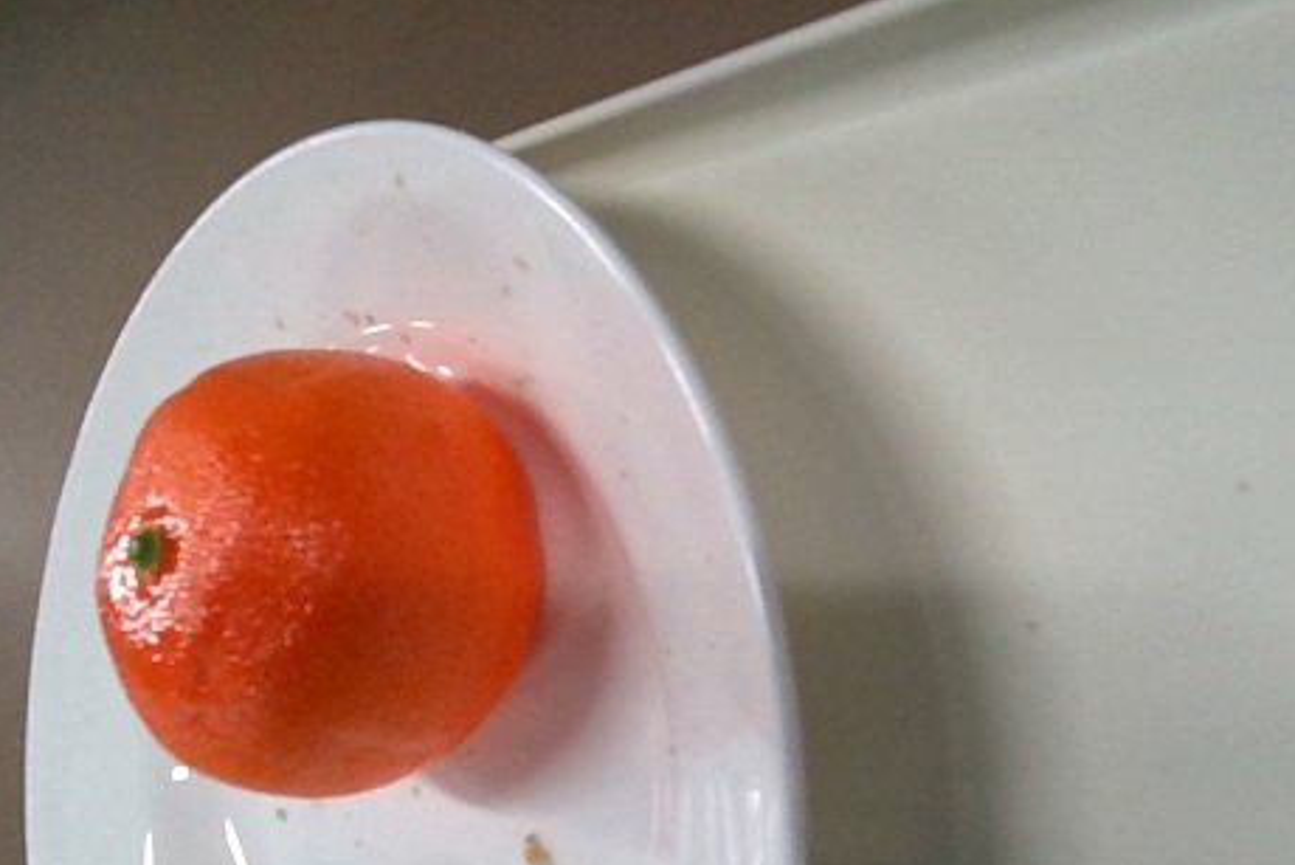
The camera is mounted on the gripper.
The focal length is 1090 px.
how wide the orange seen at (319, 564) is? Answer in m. about 0.067 m
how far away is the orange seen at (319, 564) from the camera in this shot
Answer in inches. about 6.1 in
